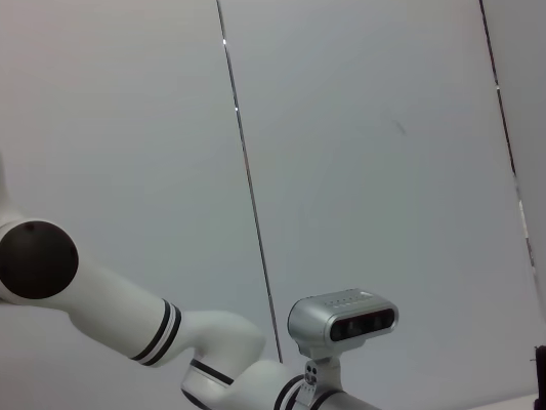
Say the depth of the point at x=52, y=334. (Unit: m) A rough figure will do.
Answer:
Roughly 0.85 metres
Say the depth of the point at x=522, y=47. (Unit: m) A rough figure will do.
Answer:
Roughly 0.89 metres
Say the depth of the point at x=46, y=107. (Unit: m) A rough figure will do.
Answer:
Roughly 0.86 metres
Say the depth of the point at x=286, y=122. (Unit: m) A rough figure will do.
Answer:
Roughly 0.91 metres
Say the depth of the point at x=445, y=356. (Unit: m) A rough figure will do.
Answer:
Roughly 0.93 metres
Say the depth of the point at x=319, y=33. (Unit: m) A rough figure will do.
Answer:
Roughly 0.92 metres
What's the as-the-crow-flies distance from the point at x=286, y=122 to the point at x=315, y=6? (Unit: m) A rough figure will do.
Answer:
Roughly 0.18 metres
